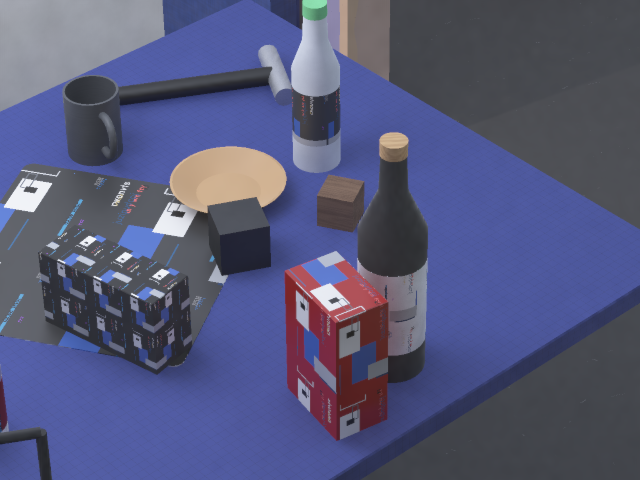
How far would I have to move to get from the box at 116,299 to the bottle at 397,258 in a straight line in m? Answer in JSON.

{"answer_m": 0.3}

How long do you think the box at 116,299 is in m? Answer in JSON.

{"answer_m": 0.2}

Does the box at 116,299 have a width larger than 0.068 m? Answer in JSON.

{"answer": true}

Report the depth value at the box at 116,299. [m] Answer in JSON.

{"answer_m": 2.4}

